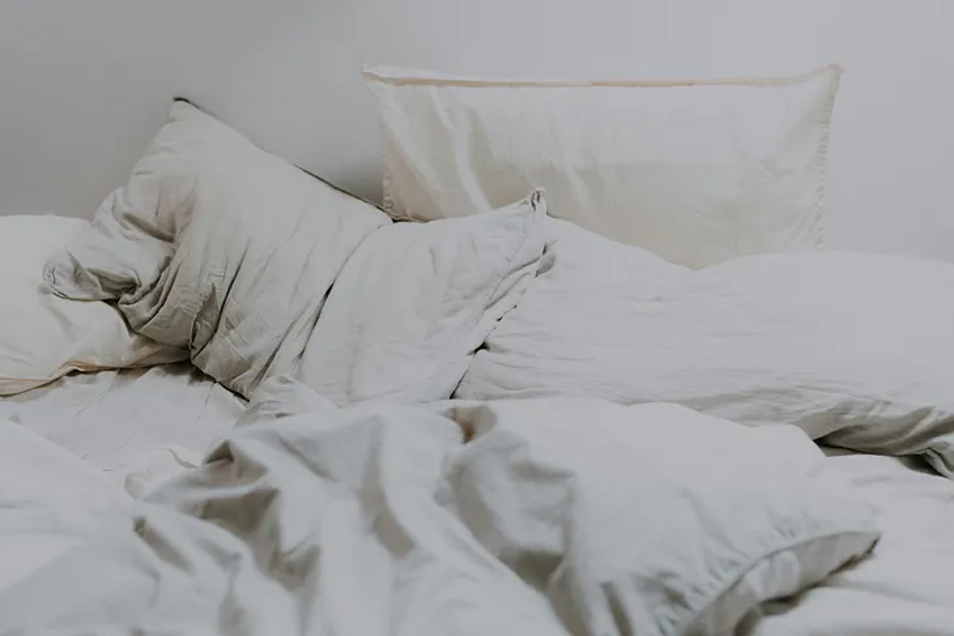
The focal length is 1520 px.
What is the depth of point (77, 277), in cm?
233.6
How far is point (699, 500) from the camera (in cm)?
159.2
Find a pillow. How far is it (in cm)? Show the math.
Location: (618, 157)
Endpoints: (383, 137), (822, 173)
Size in pixels = √((822 − 383)² + (173 − 137)²) = 440 px
Real size ≈ 66.0 cm
Depth = focal length × real size ÷ size in pixels = 1520 × 66.0 ÷ 440 = 228.0 cm
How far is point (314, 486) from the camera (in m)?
1.73
